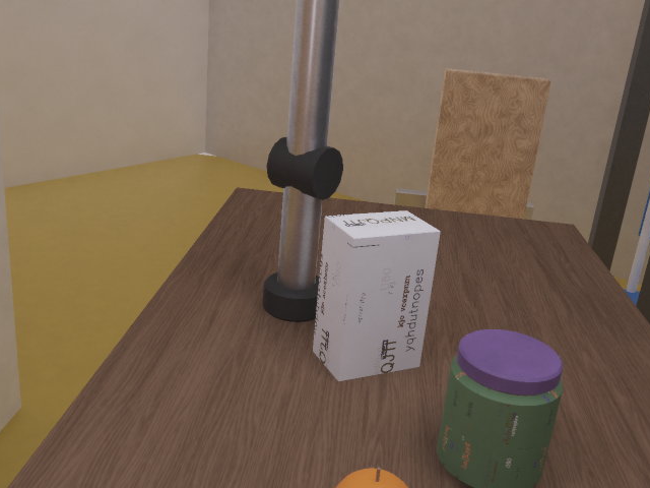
Query: Guess how far the jar at column 500, row 410 is from the lens. Report lengths in cm.
Result: Around 51.9 cm
Query: Would the box at column 374, row 293 be more than 100 cm from the camera in this shot? (yes/no)
Result: No
Query: I need to know: is the spot at pixel column 347, row 287 over 100 cm from the camera? (yes/no)
Result: No
Query: Tell me the distance from the camera to the spot at pixel column 560, row 440. Report lengths in cm.
Result: Around 62.6 cm
